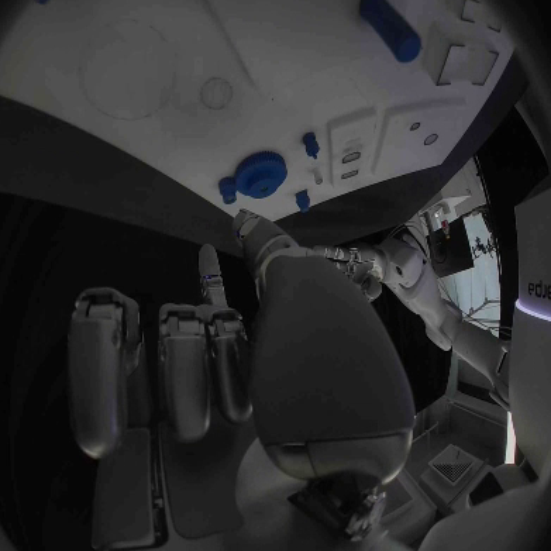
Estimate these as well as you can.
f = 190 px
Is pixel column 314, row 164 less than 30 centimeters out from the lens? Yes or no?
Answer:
yes
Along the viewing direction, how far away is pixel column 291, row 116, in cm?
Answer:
14.6 centimeters
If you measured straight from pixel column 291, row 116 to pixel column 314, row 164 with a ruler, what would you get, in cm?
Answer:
8.2 centimeters
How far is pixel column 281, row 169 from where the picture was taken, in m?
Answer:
0.200 meters
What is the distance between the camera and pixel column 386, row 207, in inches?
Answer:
17.2 inches
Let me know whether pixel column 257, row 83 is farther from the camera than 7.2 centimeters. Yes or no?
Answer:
yes
